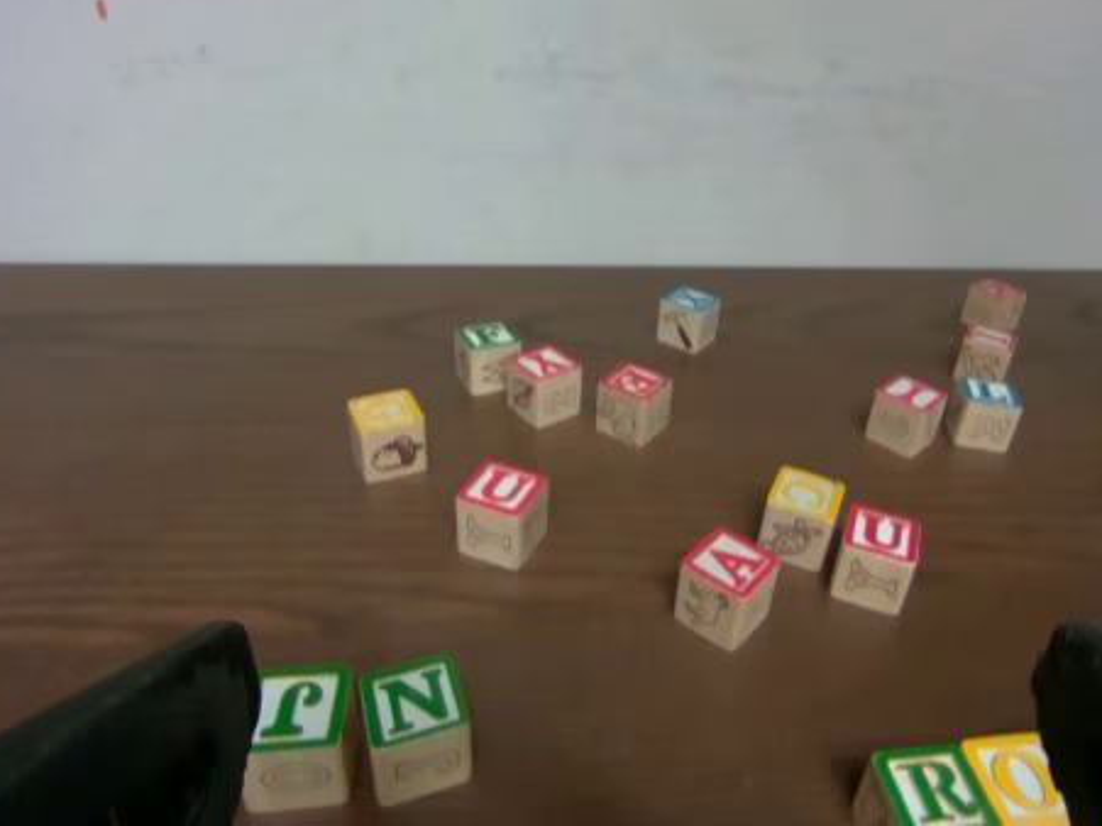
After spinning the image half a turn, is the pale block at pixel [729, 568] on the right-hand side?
no

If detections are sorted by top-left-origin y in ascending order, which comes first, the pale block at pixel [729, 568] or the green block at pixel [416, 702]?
the pale block

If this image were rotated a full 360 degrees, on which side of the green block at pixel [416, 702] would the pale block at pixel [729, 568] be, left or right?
right

